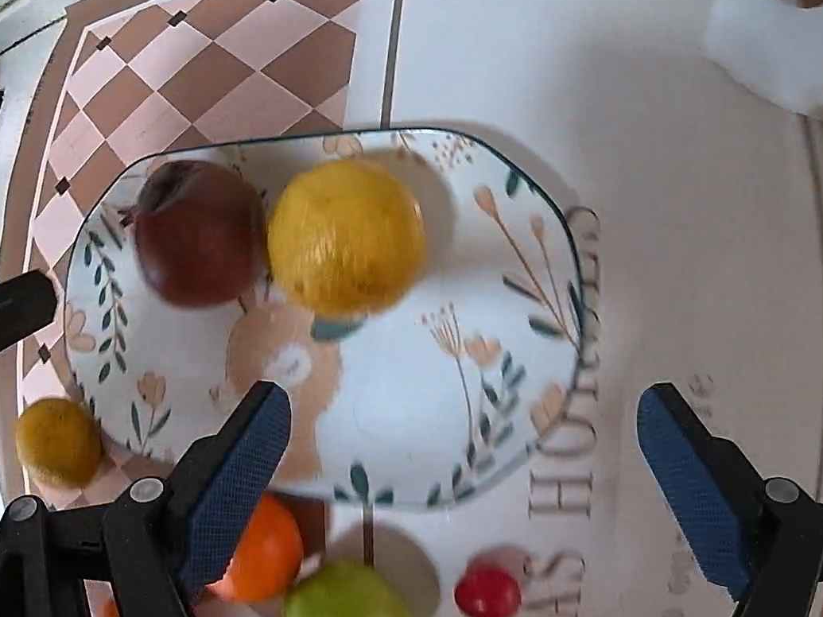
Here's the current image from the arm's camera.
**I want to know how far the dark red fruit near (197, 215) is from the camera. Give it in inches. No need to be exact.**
The depth is 7in.

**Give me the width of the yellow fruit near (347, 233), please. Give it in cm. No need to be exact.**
Roughly 6cm.

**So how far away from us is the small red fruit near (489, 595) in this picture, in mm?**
The camera is 177mm from the small red fruit near (489, 595).

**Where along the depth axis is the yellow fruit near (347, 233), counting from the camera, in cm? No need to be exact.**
About 17cm from the camera.

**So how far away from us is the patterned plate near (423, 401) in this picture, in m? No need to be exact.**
Roughly 0.21m from the viewpoint.

